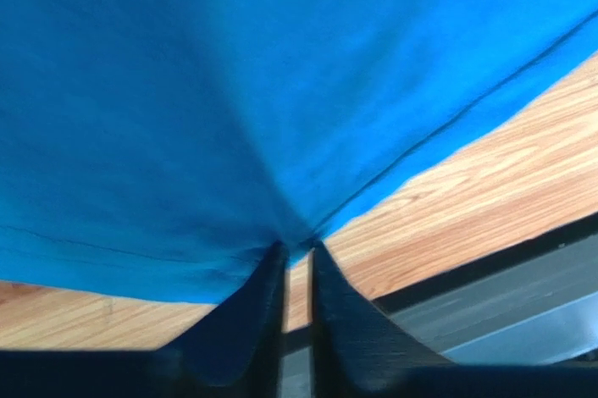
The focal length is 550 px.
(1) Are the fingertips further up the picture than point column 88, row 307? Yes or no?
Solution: yes
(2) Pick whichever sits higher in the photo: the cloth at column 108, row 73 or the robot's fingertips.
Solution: the cloth at column 108, row 73
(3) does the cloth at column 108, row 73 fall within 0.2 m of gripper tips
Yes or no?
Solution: yes
